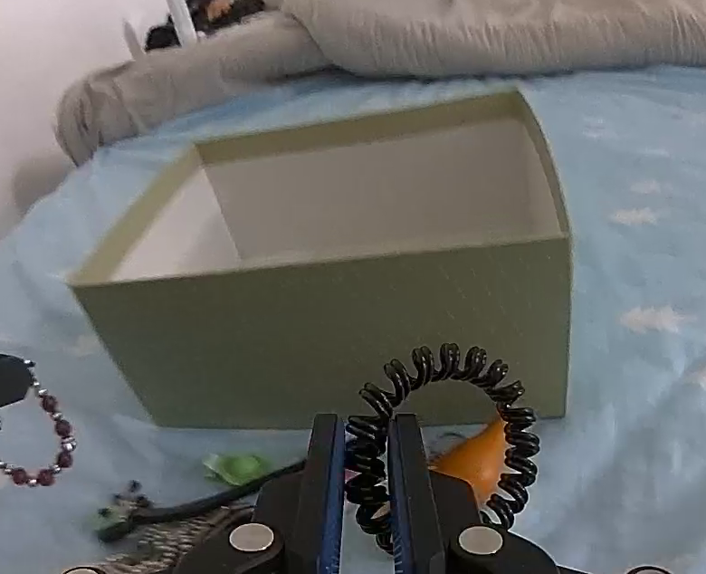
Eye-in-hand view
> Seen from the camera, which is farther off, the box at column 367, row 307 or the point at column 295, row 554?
the box at column 367, row 307
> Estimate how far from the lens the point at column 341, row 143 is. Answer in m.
about 0.369 m
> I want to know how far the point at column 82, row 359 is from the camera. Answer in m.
about 0.392 m
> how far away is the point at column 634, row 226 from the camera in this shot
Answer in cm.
about 36.3 cm
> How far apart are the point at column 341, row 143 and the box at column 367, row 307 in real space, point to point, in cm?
about 17.4 cm
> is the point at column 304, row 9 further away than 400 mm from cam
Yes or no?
yes
